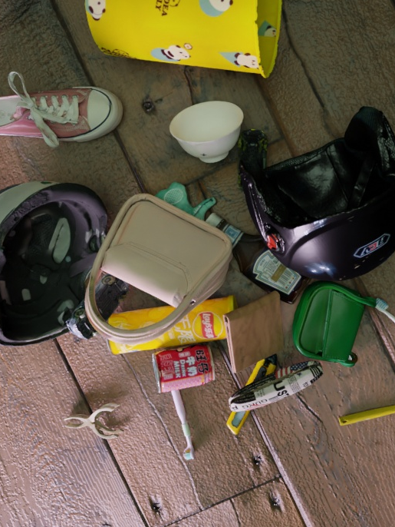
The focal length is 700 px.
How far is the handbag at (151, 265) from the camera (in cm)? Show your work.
Edge pixels: (186, 212), (121, 343)
True span across the view: about 22.4 cm
Span in the image = sqrt((186 - 121)^2 + (343 - 212)^2) = 146 px
Depth = focal length * true span / span in the image = 700 * 22.4 / 146 = 107.4 cm
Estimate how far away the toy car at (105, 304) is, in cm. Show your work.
Edge pixels: (120, 279), (74, 335)
True span across the view: about 11.6 cm
Span in the image = sqrt((120 - 74)^2 + (335 - 279)^2) = 72 px
Depth = focal length * true span / span in the image = 700 * 11.6 / 72 = 112.8 cm
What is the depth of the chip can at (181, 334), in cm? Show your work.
Edge pixels: (108, 321), (235, 302)
True span across the view: about 21.2 cm
Span in the image = sqrt((235 - 108)^2 + (321 - 302)^2) = 128 px
Depth = focal length * true span / span in the image = 700 * 21.2 / 128 = 115.9 cm
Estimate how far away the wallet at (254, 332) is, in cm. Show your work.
Edge pixels: (276, 292), (234, 373)
True span across the view: about 14.6 cm
Span in the image = sqrt((276 - 234)^2 + (373 - 292)^2) = 91 px
Depth = focal length * true span / span in the image = 700 * 14.6 / 91 = 112.3 cm
